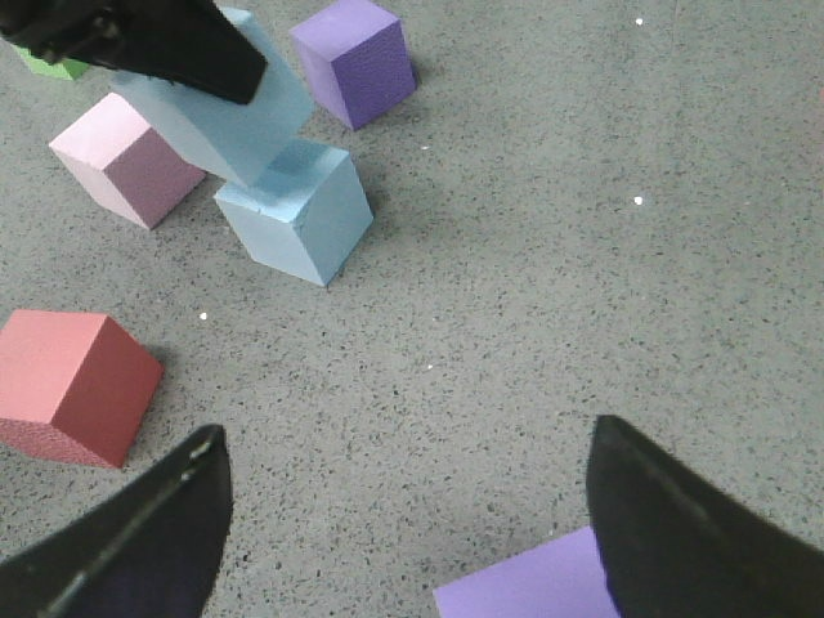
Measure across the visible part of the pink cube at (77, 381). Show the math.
Physical size ≈ 8.1 cm
Endpoints: (67, 461), (86, 313)
Apparent size = √((86 − 67)² + (461 − 313)²) = 149 px
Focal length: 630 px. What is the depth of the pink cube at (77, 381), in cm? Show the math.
Distance = focal length × physical size ÷ apparent size = 630 × 8.1 ÷ 149 = 34.2 cm
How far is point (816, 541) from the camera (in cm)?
26.5
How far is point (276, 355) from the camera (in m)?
0.37
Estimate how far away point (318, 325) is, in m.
0.38
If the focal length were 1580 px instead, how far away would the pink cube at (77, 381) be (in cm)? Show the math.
Distance = focal length × physical size ÷ apparent size = 1580 × 8.1 ÷ 149 = 85.9 cm
